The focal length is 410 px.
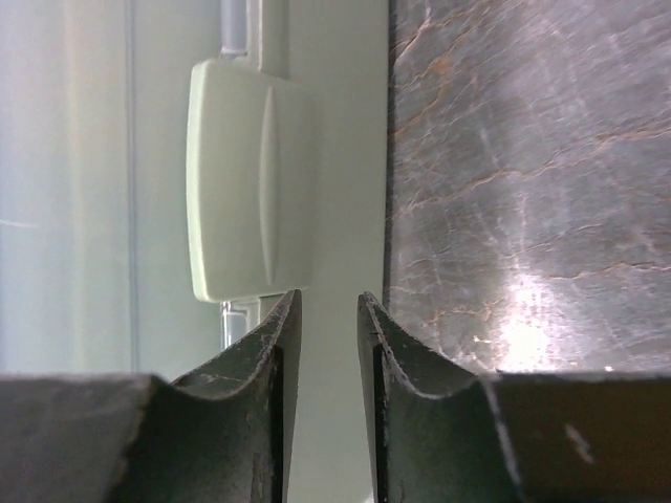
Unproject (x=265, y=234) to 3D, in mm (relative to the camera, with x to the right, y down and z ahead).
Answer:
(-32, -9, 192)

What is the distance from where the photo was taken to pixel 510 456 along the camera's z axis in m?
0.03

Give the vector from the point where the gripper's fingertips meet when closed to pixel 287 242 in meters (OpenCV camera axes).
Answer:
(-0.021, -0.023, 0.056)

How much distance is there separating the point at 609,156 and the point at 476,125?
6.5cm

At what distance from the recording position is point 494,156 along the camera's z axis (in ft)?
0.69

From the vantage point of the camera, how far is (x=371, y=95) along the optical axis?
0.808 feet

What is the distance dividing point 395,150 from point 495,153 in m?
0.06

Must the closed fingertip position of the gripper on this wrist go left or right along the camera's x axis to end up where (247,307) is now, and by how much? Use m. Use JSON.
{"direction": "left", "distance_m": 0.038}

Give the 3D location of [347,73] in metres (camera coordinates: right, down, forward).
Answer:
(0.008, -0.103, 0.235)

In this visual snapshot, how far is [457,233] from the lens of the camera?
22.6 centimetres

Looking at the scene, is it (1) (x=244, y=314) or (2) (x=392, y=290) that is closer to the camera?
(1) (x=244, y=314)

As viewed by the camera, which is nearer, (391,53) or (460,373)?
(460,373)

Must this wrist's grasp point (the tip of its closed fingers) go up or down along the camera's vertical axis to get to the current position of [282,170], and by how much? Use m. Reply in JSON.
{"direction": "up", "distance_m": 0.058}

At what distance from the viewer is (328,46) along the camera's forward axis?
0.23 m

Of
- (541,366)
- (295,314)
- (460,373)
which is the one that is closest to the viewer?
(460,373)

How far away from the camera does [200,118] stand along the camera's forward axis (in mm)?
170

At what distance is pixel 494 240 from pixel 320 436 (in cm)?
14.7

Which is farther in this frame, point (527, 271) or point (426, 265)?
point (426, 265)

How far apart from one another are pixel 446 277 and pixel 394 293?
38mm

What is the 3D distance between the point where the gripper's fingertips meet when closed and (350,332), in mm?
106

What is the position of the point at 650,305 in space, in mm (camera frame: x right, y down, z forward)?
(129, 21, 166)

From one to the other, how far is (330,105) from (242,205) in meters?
0.09

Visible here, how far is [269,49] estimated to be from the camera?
0.645 ft

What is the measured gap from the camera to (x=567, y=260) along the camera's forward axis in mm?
187

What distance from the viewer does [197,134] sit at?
0.17 m

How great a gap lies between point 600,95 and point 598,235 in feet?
0.20

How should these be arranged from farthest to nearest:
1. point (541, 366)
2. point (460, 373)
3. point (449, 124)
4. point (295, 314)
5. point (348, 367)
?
point (348, 367) > point (449, 124) > point (541, 366) > point (295, 314) > point (460, 373)
